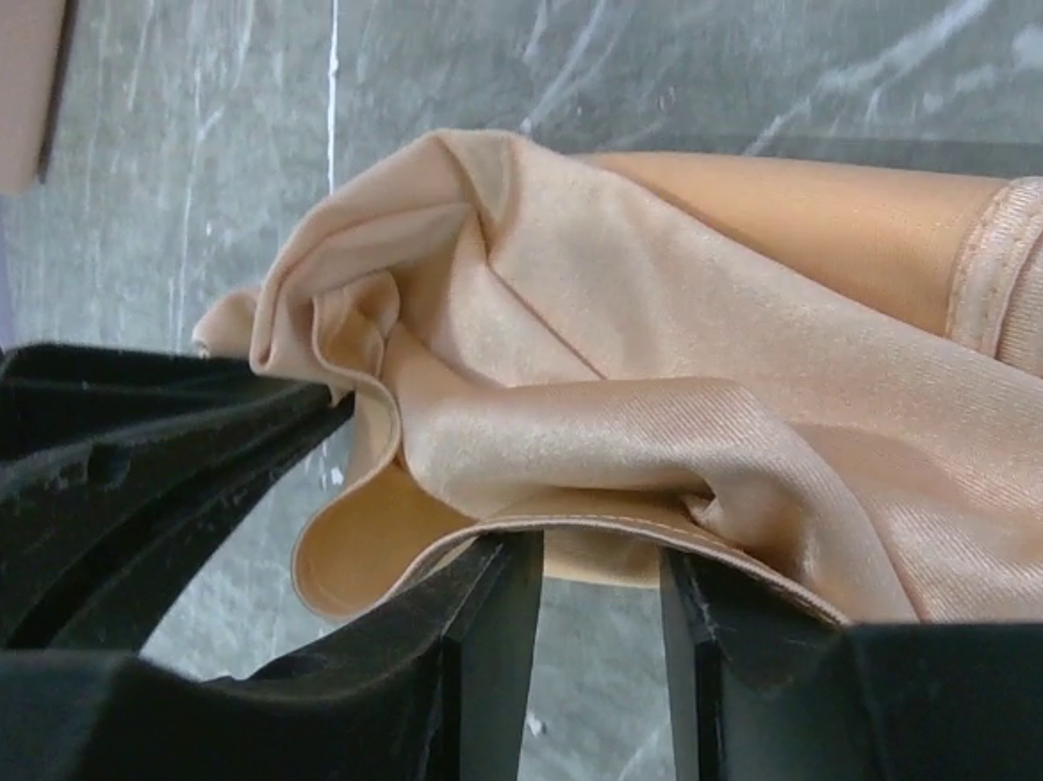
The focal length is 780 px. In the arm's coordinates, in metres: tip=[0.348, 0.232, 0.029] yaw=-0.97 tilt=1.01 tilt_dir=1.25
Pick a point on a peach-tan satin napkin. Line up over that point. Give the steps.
Peach-tan satin napkin: pixel (787, 366)
Where the gripper would land: (601, 521)
Error right in the image ≈ 0.039 m
Error up in the image ≈ 0.032 m
Image right, in the arm's axes = (cos(yaw), sin(yaw)) = (cos(-0.97), sin(-0.97)) = (0.565, -0.825)
Image up, in the arm's axes = (-sin(yaw), cos(yaw)) = (0.825, 0.565)
Move = error right × image right + error up × image up = 0.039 × (0.565, -0.825) + 0.032 × (0.825, 0.565) = (0.048, -0.014) m
Target = tip + move = (0.348, 0.232) + (0.048, -0.014) = (0.396, 0.218) m
Distance to move = √(0.048² + (-0.014)²) = 0.050 m
Lined up before the move (within 0.02 m)? 0.050 ≥ 0.02, so no
